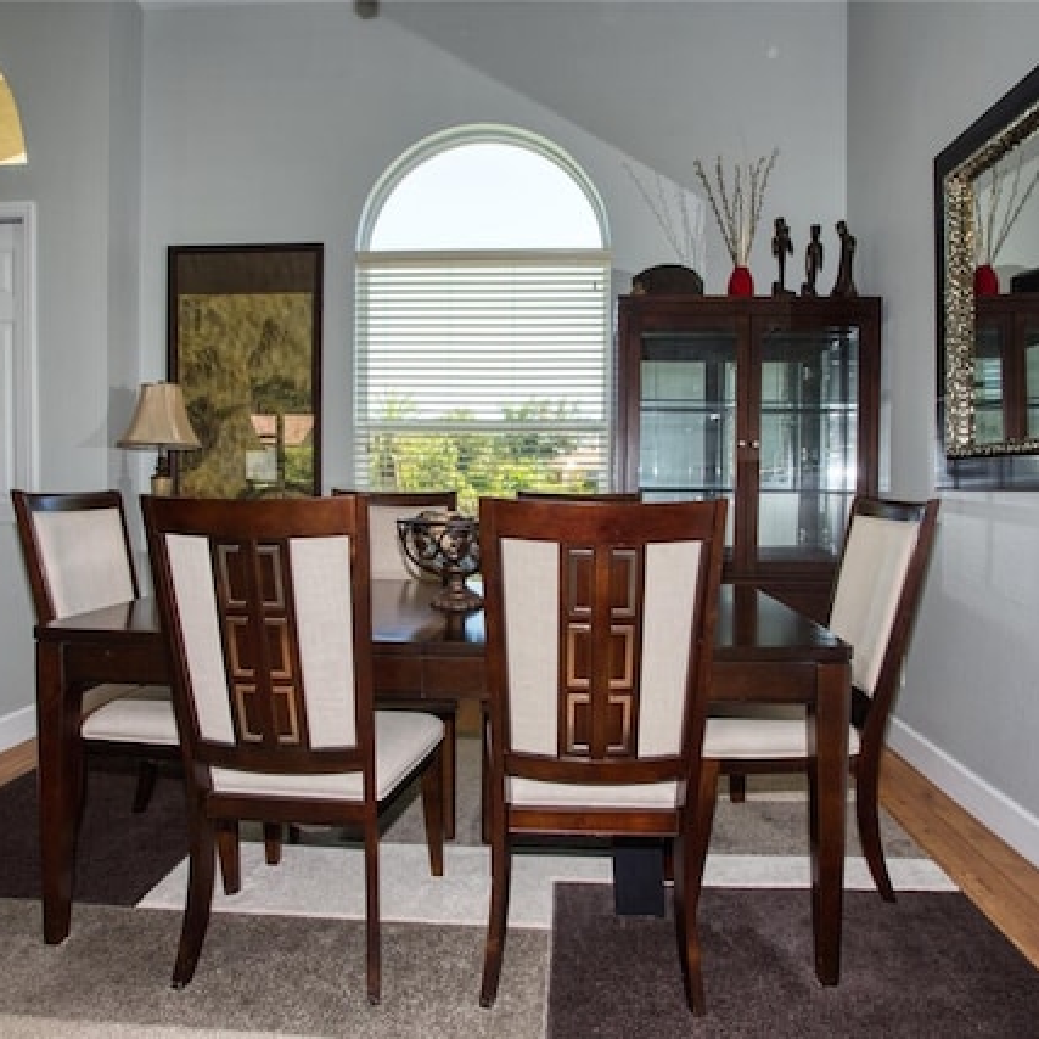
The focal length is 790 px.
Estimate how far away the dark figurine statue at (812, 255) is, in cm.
345.1
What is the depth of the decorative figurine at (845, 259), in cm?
341.2
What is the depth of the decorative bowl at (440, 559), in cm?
198.1
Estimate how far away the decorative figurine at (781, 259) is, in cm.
355.3
